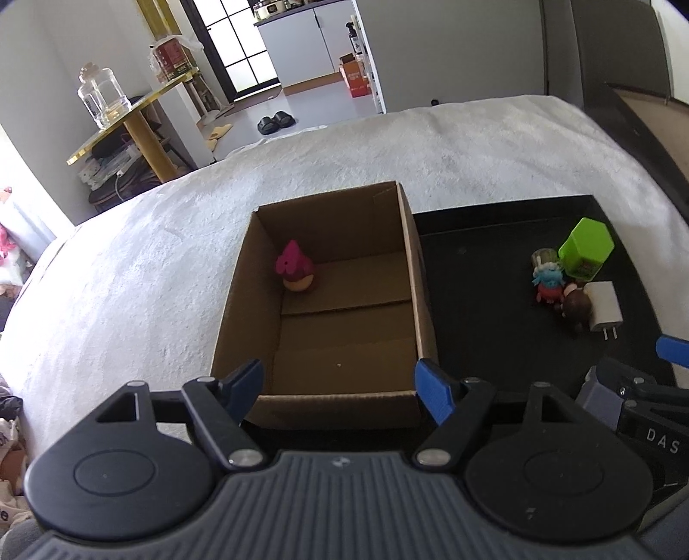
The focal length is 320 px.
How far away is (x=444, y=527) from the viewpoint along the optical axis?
0.130ft

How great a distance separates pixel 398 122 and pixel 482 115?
173 mm

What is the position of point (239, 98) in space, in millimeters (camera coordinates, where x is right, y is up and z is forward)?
(-1039, 1946, 2765)

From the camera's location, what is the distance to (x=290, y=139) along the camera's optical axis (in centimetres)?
66.4

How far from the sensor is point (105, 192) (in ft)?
3.886

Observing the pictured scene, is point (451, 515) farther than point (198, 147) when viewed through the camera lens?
No

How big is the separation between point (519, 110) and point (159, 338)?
74.2cm

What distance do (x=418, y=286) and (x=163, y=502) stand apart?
0.653 feet

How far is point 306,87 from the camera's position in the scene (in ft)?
7.594

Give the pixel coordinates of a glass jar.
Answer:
(103,97)

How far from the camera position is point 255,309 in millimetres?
286

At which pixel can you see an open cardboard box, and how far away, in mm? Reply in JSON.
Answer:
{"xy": [421, 303], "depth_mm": 210}

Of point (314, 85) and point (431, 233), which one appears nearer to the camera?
point (431, 233)

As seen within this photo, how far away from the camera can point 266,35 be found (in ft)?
6.293

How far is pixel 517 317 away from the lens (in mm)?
271

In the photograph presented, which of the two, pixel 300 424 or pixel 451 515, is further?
pixel 300 424

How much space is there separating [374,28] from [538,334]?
57.78 inches

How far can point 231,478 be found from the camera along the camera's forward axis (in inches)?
2.04

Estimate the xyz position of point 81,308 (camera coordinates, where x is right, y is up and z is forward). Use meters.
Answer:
(-0.557, -0.045, 0.522)

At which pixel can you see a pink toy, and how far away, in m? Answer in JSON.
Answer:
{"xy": [296, 267], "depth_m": 0.294}
